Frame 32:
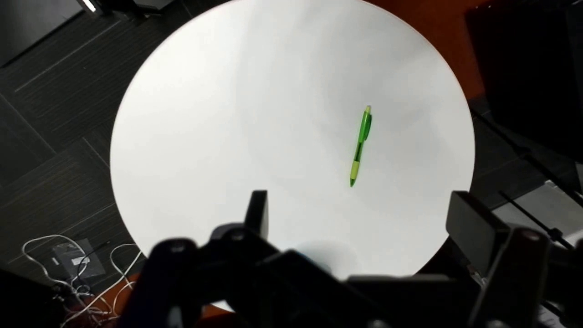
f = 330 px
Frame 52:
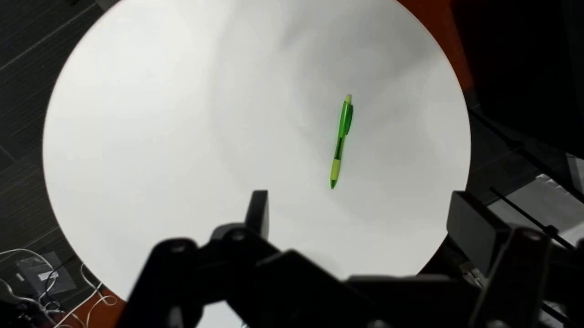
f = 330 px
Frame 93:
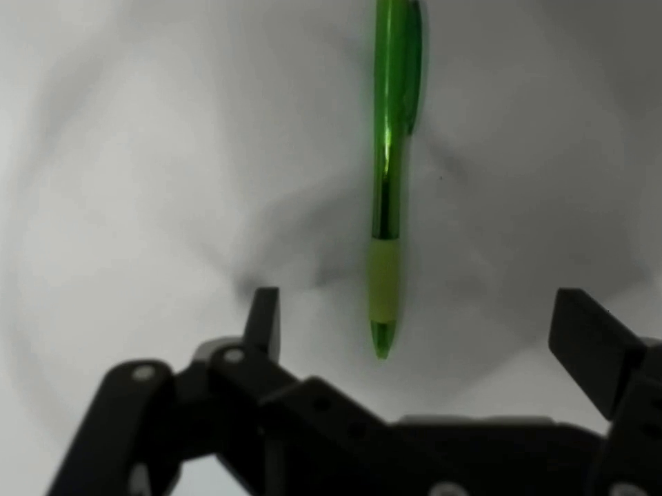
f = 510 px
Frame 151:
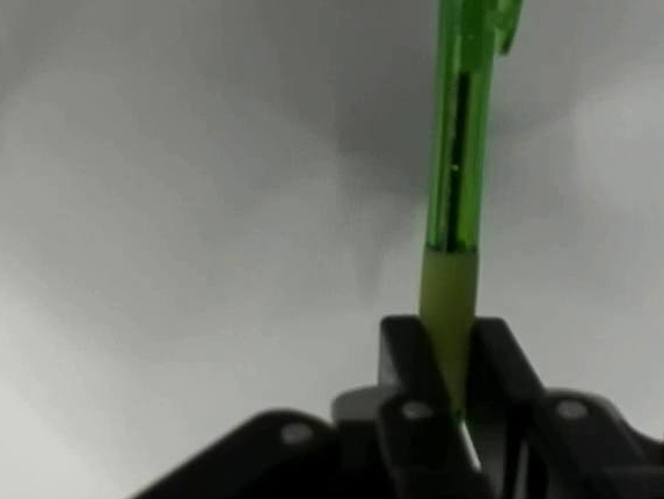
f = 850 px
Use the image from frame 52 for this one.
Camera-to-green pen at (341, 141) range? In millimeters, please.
456 mm
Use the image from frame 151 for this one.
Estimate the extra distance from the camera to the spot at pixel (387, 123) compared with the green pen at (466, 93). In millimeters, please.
68 mm
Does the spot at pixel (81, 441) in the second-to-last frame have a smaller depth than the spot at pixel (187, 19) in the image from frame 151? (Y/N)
Y
